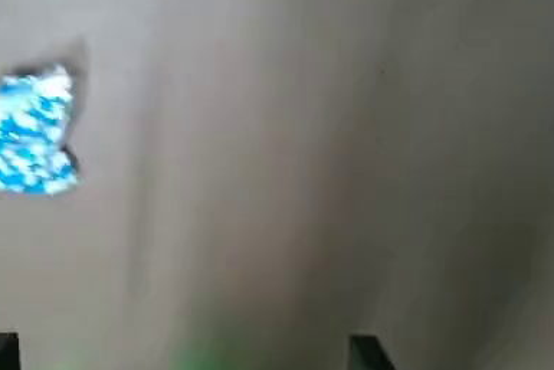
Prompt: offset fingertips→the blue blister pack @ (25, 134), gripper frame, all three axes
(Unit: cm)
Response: Approximately 15.1 cm to the left, 3.5 cm up and 29.7 cm forward.

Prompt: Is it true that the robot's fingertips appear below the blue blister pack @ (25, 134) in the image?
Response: Yes.

